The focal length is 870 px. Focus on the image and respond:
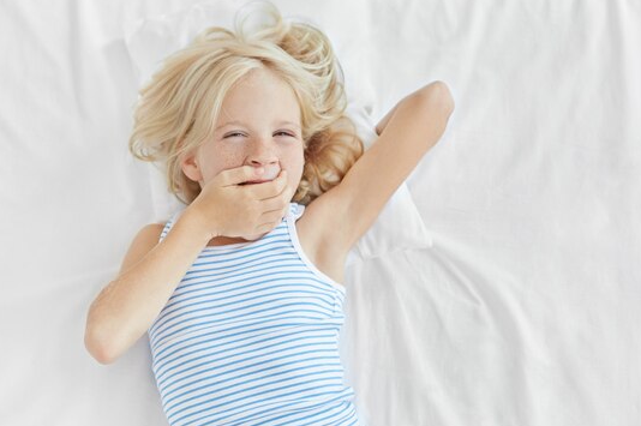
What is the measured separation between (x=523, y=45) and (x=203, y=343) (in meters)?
0.81

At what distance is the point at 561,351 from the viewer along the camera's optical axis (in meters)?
1.42

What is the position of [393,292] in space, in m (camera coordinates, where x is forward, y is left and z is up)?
(1.47, -0.12, -0.13)

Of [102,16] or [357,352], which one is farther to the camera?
[102,16]

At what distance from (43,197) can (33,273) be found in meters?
0.14

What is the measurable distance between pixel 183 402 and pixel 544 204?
70 cm

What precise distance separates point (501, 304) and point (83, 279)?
71 centimetres

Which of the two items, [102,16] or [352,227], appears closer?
[352,227]

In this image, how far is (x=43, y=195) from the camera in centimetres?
156

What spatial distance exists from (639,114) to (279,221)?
677 millimetres

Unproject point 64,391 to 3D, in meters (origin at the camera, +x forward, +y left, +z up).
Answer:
(1.41, 0.42, -0.29)

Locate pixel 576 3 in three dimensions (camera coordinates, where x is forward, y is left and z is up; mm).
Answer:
(1637, -482, 395)

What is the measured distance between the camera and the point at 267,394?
4.33 feet

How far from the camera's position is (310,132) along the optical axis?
146 centimetres

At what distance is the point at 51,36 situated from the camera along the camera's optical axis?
1.68 meters

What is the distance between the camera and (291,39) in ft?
4.94

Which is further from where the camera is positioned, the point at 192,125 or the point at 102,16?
the point at 102,16

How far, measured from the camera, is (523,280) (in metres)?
1.47

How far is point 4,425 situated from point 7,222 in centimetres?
36

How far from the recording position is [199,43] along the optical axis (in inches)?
58.5

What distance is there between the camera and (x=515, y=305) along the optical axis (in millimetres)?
1444
